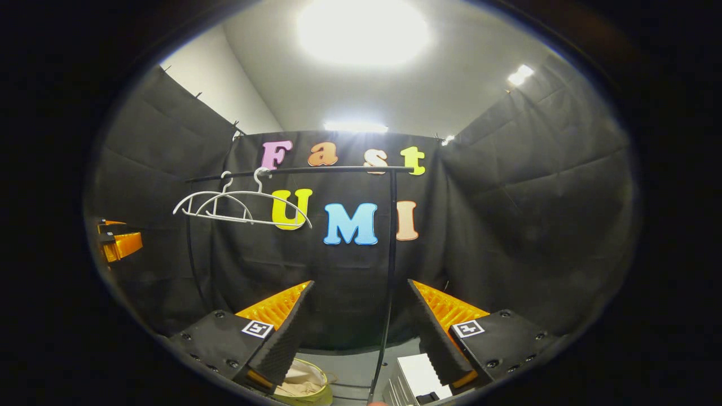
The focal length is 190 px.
At which pixel can you see a rail, and how far away, in cm? -> (338,168), 48.5 cm
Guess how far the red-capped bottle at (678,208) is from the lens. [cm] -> not visible
the depth at point (275,137)? [cm] -> roughly 127.3 cm
Okay, point (319,131) versus point (418,128): which one's closer to the camera? -> point (319,131)
